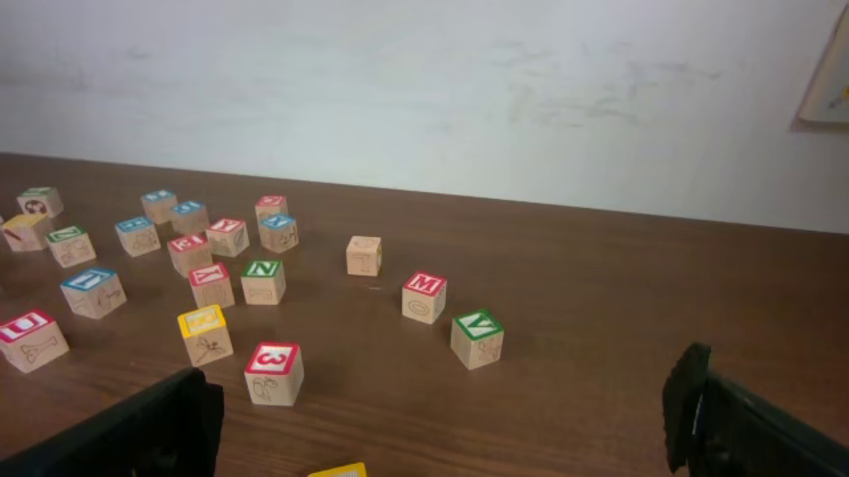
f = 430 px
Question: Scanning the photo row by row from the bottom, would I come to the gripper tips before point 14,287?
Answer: yep

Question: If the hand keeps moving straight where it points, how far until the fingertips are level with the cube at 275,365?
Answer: 15.7 centimeters

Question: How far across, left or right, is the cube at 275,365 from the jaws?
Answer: 10.0 centimeters left

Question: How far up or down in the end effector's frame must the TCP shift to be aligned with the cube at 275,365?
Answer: 12.9 centimeters down

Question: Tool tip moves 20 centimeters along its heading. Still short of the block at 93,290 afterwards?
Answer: yep

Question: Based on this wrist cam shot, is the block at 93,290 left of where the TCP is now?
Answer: yep

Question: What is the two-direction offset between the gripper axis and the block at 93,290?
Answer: 28.1 centimeters left and 12.1 centimeters down

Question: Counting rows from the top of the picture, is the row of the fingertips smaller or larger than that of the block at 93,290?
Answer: larger

